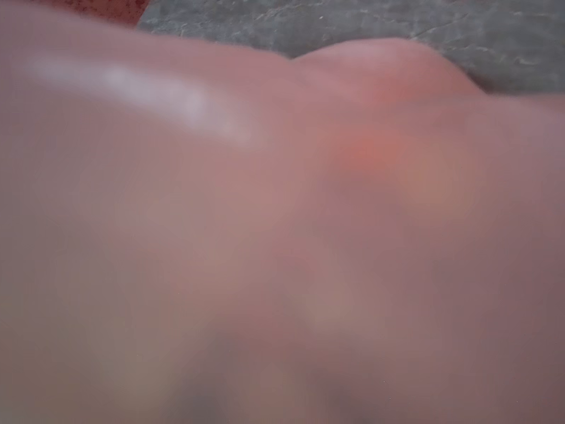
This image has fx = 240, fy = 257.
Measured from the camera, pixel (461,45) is 20.3 cm away.
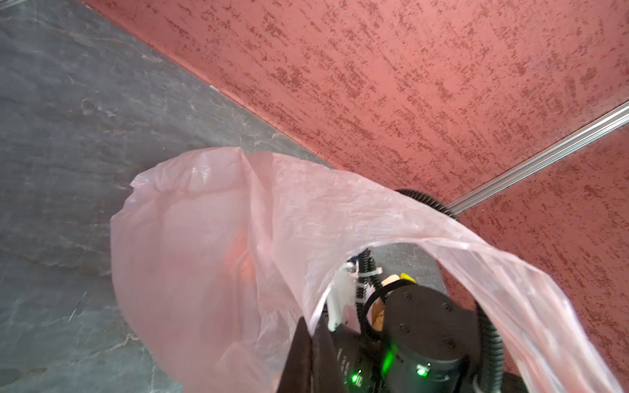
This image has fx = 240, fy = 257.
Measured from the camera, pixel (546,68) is 54.9 cm away.
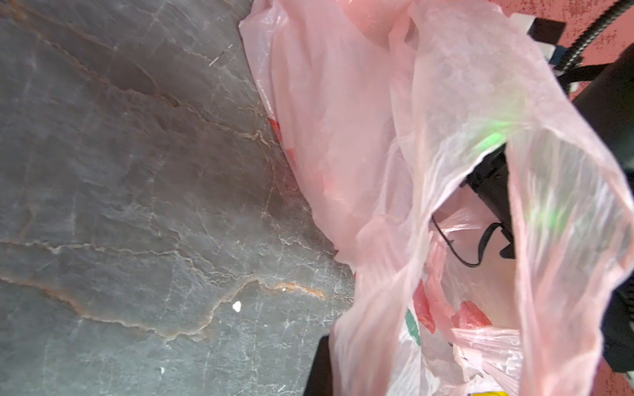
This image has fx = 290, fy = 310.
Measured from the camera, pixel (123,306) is 15.3 cm away.
